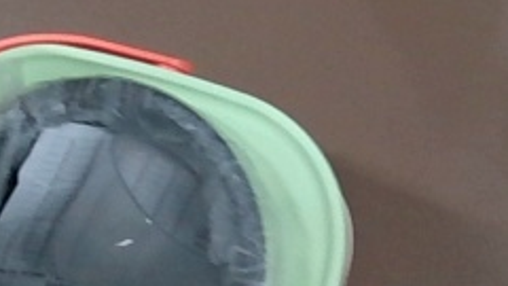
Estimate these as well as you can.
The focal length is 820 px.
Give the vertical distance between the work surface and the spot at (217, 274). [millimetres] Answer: 171
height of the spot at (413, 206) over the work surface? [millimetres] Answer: 0
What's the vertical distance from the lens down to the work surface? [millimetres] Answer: 479
